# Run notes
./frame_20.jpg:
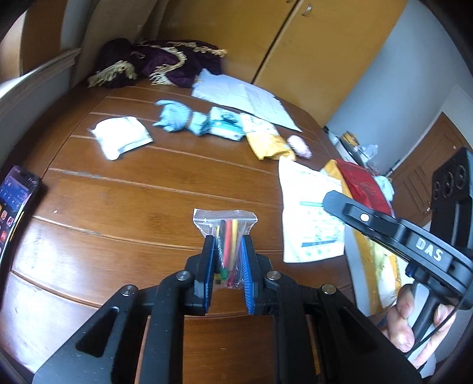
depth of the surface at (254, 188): 0.247 meters.
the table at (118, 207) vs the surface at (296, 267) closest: The table at (118, 207).
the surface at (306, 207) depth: 0.137 meters.
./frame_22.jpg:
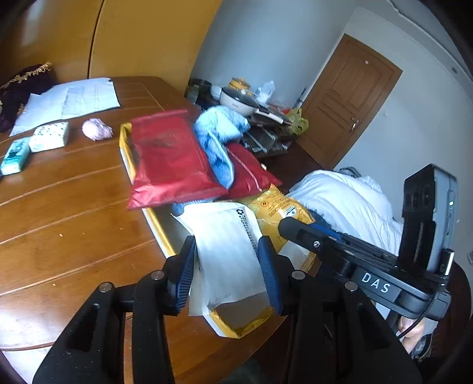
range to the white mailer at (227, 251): 0.112 meters.
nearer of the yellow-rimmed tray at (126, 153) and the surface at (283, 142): The yellow-rimmed tray at (126, 153).
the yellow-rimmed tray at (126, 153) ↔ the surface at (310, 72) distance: 2.719 meters.
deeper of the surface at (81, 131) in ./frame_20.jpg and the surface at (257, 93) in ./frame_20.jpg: The surface at (257, 93) in ./frame_20.jpg.
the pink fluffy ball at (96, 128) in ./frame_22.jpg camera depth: 0.228 meters.
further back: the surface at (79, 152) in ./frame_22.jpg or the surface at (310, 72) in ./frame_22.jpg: The surface at (310, 72) in ./frame_22.jpg.
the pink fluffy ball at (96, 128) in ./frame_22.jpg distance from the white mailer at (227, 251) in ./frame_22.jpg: 0.282 meters.
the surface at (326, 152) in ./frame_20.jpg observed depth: 0.477 meters.
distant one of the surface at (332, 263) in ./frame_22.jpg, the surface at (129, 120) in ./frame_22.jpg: The surface at (129, 120) in ./frame_22.jpg.
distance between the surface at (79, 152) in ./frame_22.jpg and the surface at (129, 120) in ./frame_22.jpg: 0.139 meters.
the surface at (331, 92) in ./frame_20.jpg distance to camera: 0.628 meters.
